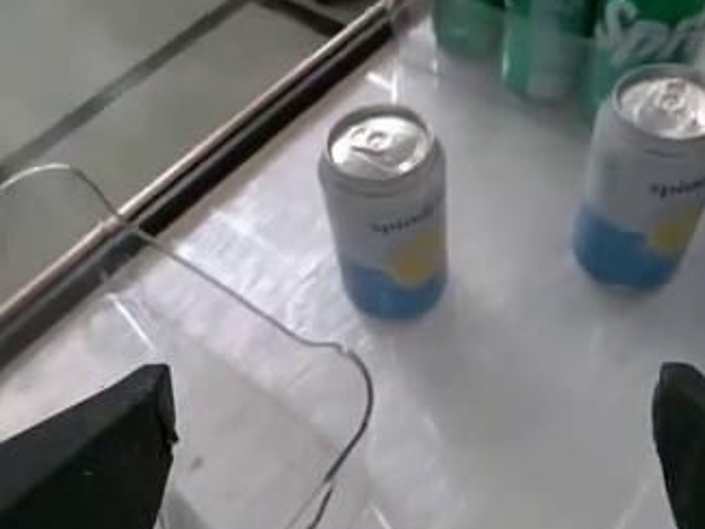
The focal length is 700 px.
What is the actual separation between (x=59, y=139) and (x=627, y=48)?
6.167ft

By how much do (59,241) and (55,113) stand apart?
1.817 m

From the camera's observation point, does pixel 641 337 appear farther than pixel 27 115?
No

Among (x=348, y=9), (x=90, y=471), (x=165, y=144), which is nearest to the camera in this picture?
(x=90, y=471)

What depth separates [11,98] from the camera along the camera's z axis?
2.163m

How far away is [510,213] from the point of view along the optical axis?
0.482 m

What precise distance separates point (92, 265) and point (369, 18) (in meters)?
0.313

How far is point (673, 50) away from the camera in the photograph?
0.430 metres

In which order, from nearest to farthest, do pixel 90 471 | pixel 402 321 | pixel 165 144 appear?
1. pixel 90 471
2. pixel 402 321
3. pixel 165 144

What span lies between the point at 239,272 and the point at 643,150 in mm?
265

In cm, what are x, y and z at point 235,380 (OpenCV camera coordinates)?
(-7.2, 7.2, 43.1)

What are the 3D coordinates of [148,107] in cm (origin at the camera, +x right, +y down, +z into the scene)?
(-59.2, -45.5, 204.7)

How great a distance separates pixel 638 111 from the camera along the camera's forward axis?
349mm

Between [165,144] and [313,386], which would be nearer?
[313,386]

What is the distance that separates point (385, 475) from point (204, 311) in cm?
16.5

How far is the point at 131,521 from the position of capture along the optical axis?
0.090 meters

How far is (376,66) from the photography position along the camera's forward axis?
0.594 m

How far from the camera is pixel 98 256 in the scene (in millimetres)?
491

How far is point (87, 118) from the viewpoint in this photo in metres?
2.056

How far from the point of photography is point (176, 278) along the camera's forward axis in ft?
1.592

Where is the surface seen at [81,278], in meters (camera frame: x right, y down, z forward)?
(-0.187, 0.010, 0.483)

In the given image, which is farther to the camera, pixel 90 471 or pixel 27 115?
pixel 27 115

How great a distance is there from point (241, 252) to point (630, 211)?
0.255 metres
